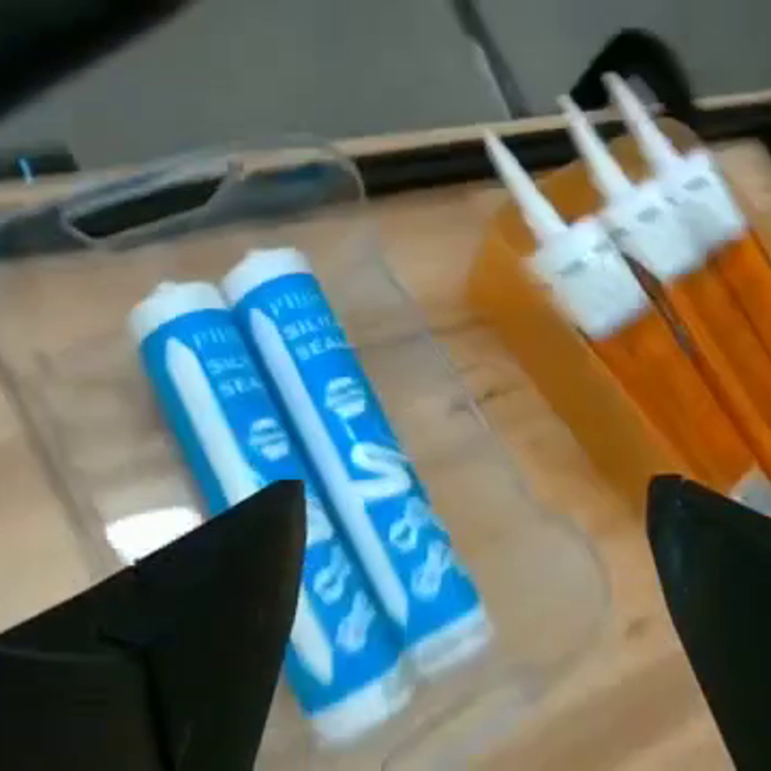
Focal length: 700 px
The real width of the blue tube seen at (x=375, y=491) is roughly 1.6 in.
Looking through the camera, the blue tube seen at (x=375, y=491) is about 12.7 in away.
